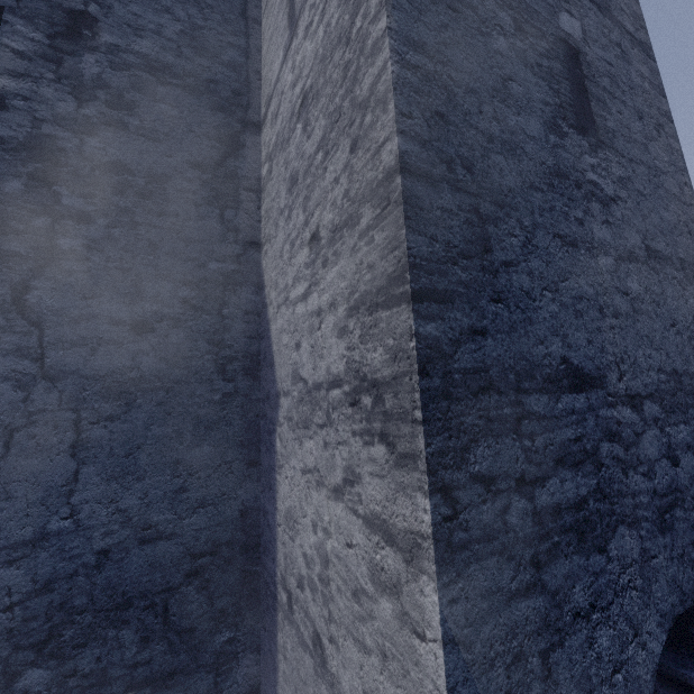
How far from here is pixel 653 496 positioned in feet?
6.60

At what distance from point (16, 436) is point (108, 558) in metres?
1.18

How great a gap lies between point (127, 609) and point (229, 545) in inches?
32.7

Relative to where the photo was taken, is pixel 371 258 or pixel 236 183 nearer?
pixel 371 258

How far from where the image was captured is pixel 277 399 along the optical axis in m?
3.09

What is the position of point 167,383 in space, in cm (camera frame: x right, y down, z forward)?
(-164, 33, 327)

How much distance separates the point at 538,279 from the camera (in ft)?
6.35

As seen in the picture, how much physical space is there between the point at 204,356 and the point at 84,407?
1026mm

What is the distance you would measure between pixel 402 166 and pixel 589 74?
2.39 meters

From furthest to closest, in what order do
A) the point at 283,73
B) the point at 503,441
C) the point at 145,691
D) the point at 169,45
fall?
the point at 169,45, the point at 283,73, the point at 145,691, the point at 503,441

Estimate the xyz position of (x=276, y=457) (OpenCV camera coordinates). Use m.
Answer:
(-0.59, 0.93, 3.02)

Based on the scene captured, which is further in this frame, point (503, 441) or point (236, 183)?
point (236, 183)

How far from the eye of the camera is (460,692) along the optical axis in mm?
1237

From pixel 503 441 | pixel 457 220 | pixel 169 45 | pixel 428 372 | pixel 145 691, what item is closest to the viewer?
pixel 428 372

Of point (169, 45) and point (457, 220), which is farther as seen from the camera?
point (169, 45)

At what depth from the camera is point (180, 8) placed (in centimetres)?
412

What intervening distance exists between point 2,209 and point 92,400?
1760mm

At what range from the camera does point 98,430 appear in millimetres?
2963

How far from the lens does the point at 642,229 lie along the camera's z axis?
266 centimetres

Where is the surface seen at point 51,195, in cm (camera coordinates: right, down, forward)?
(-262, -134, 314)

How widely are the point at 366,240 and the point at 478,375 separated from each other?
0.87 m

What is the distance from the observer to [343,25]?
7.46 feet

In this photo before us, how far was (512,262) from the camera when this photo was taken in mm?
1863
